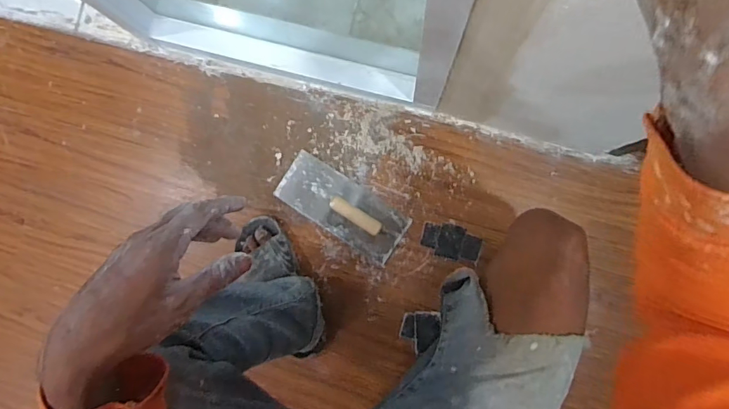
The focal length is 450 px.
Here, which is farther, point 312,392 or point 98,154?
point 98,154

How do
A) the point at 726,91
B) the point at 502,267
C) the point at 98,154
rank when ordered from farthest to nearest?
the point at 98,154 → the point at 502,267 → the point at 726,91

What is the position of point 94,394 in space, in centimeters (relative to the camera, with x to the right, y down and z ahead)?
(-18.8, 13.3, 30.4)

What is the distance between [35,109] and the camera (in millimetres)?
964

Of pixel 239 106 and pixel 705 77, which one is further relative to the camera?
pixel 239 106

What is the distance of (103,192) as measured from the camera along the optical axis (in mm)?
960

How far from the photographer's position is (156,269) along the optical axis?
319 mm

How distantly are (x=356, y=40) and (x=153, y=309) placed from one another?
72.4 cm

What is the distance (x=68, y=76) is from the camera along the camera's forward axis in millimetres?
979

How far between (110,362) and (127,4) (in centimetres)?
78.9

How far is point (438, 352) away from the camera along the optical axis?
1.948 feet

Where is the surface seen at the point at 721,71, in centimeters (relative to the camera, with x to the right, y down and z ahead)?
(11.9, -4.4, 15.7)

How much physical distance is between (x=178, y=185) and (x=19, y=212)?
369 mm

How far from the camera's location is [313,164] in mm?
911

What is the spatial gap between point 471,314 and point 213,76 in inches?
27.88

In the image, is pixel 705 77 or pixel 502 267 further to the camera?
pixel 502 267

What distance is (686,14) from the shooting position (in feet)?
0.494

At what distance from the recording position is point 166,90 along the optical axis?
95.4 cm

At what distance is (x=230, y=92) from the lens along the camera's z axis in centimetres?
94.0

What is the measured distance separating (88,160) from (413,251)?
72.9 cm

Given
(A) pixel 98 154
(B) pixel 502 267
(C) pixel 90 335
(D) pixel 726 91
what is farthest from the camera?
(A) pixel 98 154

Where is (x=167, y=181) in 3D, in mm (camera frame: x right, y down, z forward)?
(-427, -50, 955)

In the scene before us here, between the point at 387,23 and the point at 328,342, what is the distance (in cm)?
65.1
